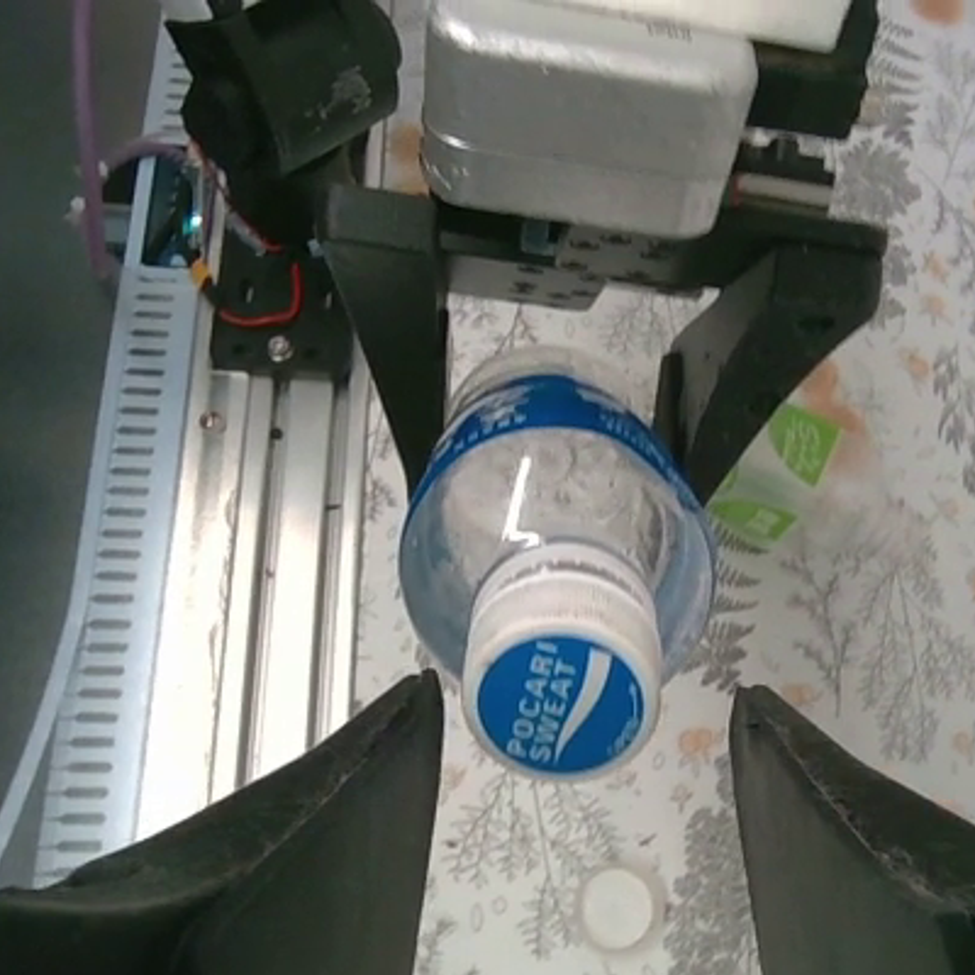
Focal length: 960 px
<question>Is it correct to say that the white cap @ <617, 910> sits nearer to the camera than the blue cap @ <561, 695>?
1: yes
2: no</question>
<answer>2</answer>
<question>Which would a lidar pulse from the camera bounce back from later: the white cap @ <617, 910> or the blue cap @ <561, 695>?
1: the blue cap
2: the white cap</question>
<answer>2</answer>
